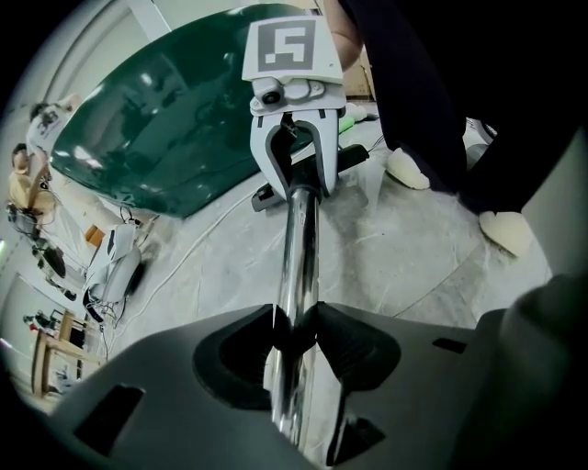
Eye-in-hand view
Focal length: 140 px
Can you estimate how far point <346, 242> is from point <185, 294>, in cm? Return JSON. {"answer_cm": 37.2}
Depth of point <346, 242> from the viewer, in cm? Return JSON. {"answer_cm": 21.3}
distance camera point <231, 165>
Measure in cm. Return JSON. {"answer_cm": 42.5}
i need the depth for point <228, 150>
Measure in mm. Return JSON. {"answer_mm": 379}
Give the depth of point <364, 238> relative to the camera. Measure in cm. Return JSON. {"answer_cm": 20.6}
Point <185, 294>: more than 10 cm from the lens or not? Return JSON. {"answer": true}
